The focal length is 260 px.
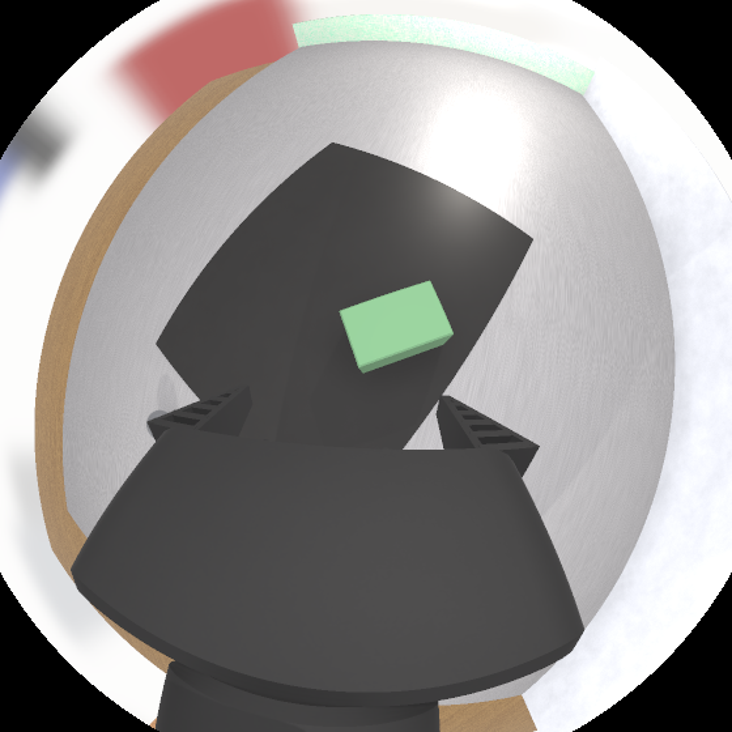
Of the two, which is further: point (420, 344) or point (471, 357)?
point (471, 357)

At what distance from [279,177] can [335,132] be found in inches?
5.49

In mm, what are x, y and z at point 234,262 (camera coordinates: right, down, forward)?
(-173, -137, 296)

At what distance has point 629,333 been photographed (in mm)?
240

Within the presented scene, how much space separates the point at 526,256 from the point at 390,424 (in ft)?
0.87

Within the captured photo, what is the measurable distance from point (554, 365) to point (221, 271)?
1.415 ft

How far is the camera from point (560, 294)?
0.844 ft

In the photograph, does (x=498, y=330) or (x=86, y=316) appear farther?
(x=86, y=316)

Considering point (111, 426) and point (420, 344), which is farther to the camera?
point (111, 426)

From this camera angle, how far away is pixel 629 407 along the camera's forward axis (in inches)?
8.94

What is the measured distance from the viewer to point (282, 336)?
0.28m

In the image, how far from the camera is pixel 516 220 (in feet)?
0.90

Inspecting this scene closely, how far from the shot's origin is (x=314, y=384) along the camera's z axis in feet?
0.87

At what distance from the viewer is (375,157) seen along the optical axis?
30.4 centimetres

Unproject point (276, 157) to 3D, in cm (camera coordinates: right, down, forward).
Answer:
(-15.2, -35.3, 32.6)

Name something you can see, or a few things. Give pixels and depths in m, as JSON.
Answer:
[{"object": "block", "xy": [396, 326], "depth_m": 0.219}]

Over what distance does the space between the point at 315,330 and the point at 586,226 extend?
0.44 metres

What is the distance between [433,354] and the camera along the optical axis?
259 mm
